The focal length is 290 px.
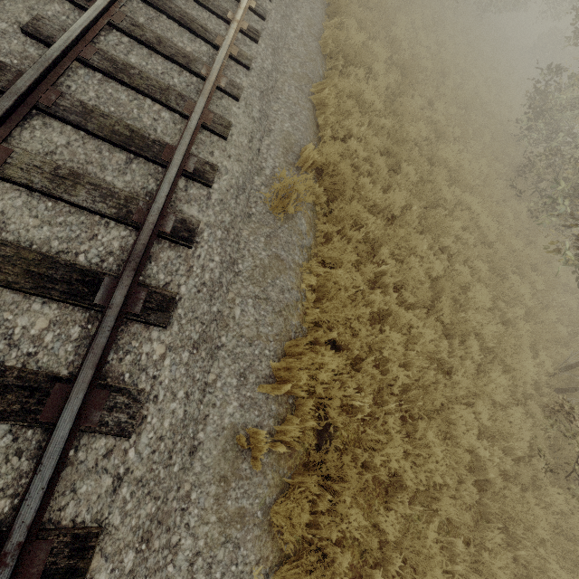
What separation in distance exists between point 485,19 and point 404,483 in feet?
113

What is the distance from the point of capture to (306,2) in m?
7.97

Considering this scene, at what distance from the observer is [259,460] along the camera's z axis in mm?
2828

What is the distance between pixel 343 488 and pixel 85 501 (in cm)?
253

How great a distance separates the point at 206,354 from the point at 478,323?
6209 mm

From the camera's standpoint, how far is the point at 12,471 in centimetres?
208

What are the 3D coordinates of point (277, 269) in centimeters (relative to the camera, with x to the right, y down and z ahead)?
(-17, -29, 409)

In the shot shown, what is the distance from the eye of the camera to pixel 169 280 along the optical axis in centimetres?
314

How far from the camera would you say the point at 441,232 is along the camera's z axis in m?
7.55

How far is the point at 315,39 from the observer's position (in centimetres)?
743

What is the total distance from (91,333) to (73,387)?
0.54m

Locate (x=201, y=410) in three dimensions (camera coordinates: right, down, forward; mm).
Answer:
(-902, 1235, 2961)

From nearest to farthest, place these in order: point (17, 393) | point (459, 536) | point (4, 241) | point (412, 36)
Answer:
point (17, 393)
point (4, 241)
point (459, 536)
point (412, 36)

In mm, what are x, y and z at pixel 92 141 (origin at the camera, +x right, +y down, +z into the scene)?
(-2243, -1686, 3301)

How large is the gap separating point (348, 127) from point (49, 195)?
6.43 m

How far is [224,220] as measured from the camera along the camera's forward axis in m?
3.81

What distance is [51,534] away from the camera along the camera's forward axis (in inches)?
79.6

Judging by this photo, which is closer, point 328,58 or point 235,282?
point 235,282

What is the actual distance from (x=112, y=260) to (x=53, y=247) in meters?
0.48

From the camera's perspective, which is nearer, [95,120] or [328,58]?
[95,120]

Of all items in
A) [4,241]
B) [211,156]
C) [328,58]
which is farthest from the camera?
[328,58]

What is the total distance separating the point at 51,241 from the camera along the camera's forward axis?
273 centimetres

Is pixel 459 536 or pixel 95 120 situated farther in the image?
pixel 459 536
